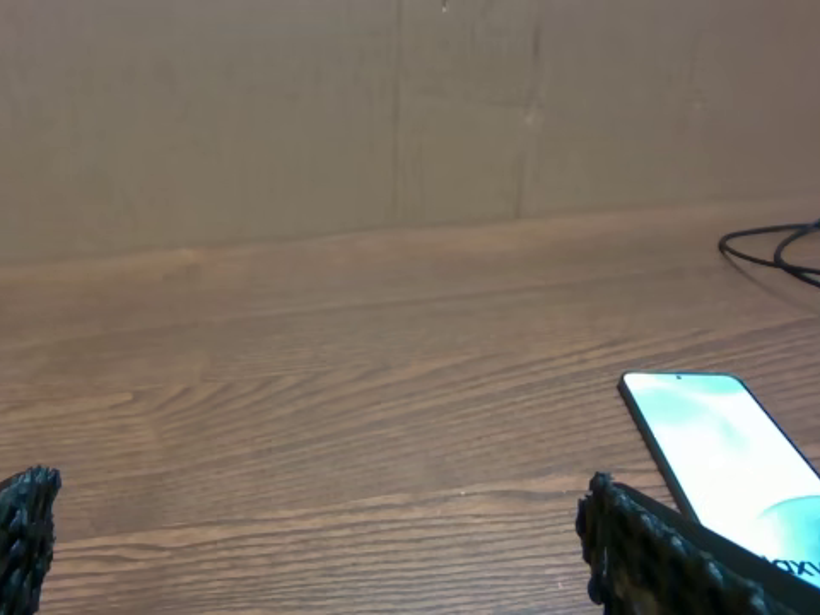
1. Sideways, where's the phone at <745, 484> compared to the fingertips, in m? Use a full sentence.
Centering the tool tip on the phone at <745, 484> calls for a sideways translation of 0.221 meters right.
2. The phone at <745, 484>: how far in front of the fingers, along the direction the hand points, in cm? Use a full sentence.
The axial distance from the jaws to the phone at <745, 484> is 15.0 centimeters.
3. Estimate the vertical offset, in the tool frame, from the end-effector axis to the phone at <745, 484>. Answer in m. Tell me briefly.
Shift 0.139 meters down.
